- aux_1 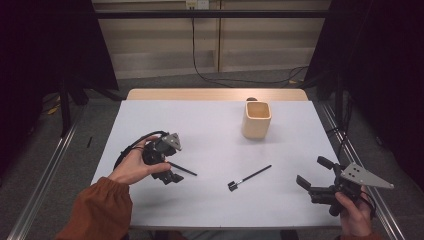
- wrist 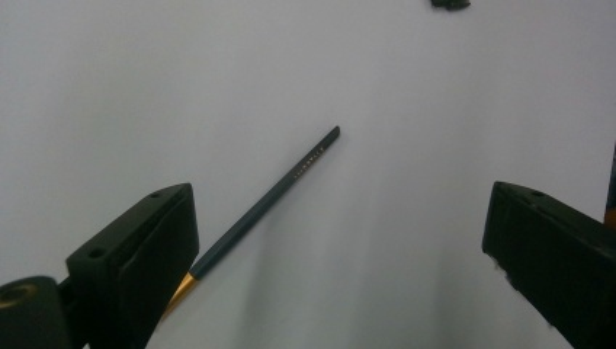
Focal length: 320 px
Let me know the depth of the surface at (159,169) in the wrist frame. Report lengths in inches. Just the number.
6.9
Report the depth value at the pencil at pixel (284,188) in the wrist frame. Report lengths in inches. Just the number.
6.7
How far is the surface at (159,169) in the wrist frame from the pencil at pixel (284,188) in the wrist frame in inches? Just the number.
2.8
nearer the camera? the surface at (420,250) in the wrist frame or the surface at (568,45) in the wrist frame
surface at (420,250) in the wrist frame
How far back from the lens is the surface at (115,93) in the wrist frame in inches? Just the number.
7.2
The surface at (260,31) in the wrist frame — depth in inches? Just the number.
7.6
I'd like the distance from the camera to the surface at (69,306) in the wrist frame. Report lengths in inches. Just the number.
2.2
